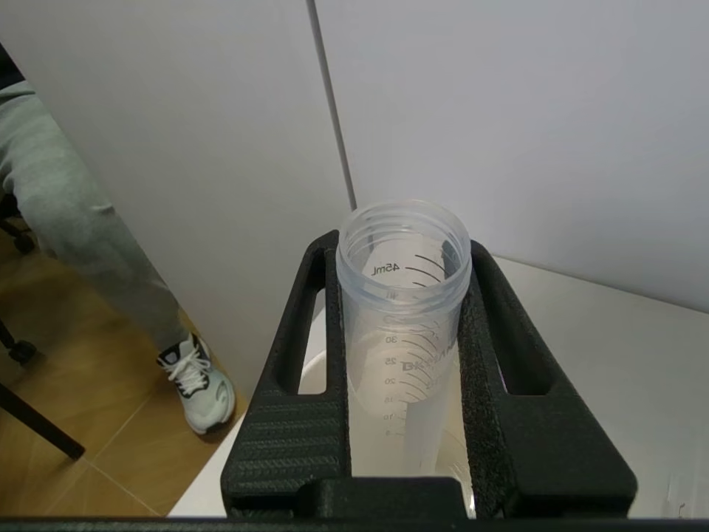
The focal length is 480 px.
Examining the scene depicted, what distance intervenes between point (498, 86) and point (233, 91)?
0.21 meters

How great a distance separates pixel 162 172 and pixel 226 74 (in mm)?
217

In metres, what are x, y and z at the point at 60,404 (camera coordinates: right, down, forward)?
(-0.789, 0.371, 1.268)

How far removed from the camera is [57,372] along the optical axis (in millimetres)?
1348

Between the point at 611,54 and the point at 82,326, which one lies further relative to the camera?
the point at 82,326

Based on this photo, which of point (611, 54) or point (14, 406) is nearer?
point (611, 54)

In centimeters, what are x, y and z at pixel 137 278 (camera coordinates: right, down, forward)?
(-45.0, 2.5, 98.6)

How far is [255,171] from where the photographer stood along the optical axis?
43.1 centimetres

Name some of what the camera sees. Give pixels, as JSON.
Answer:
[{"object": "empty clear tube", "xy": [402, 325]}]

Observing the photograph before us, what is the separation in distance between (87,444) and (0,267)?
0.97m

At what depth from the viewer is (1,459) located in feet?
3.92

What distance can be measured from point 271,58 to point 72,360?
135.7 cm

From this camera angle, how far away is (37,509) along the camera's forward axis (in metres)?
1.08

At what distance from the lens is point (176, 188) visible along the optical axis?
1.778ft

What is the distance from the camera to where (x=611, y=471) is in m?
0.07

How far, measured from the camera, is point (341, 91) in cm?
30.7

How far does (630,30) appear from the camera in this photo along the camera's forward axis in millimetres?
201

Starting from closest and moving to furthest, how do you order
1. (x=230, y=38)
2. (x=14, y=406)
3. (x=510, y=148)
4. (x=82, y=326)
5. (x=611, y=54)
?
(x=611, y=54), (x=510, y=148), (x=230, y=38), (x=14, y=406), (x=82, y=326)
